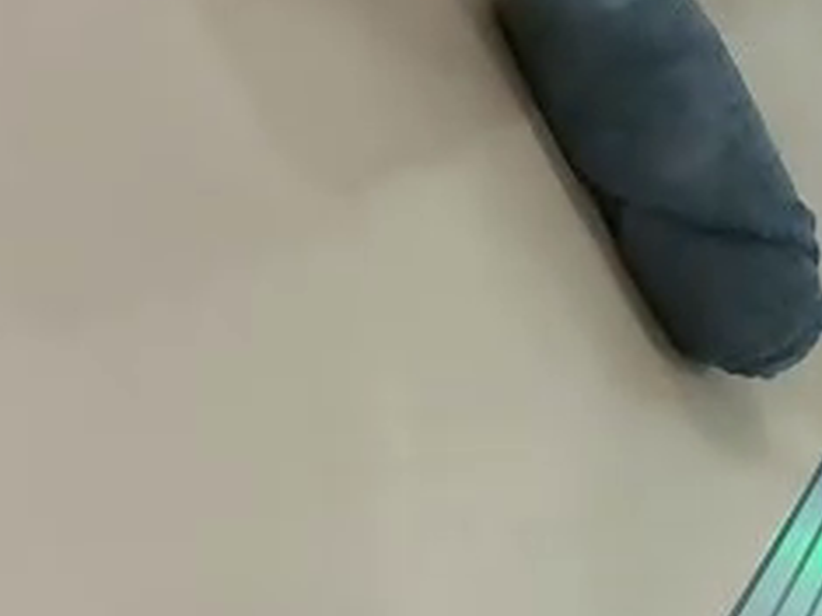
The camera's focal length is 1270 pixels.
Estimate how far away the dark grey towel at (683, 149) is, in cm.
55.6
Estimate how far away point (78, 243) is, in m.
0.33
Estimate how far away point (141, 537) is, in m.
0.31
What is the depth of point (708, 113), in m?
0.52
